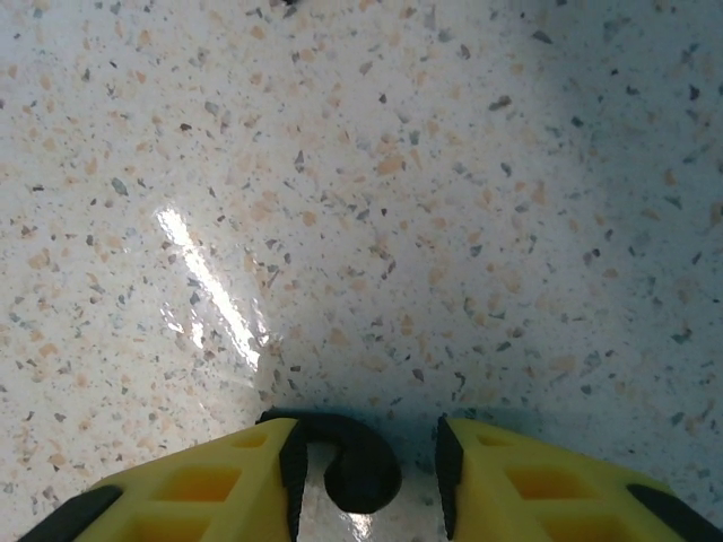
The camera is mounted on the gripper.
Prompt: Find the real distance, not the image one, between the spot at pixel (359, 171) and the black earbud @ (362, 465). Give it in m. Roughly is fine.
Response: I'd say 0.06 m.

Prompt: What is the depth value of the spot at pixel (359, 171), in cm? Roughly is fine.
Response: 9 cm from the camera.

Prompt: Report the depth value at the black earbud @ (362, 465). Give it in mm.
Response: That's 90 mm.

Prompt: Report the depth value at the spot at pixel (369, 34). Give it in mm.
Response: It's roughly 87 mm from the lens.

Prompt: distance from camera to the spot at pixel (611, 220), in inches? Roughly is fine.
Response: Estimated at 3 in.

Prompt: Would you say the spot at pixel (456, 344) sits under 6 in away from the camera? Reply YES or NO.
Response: YES

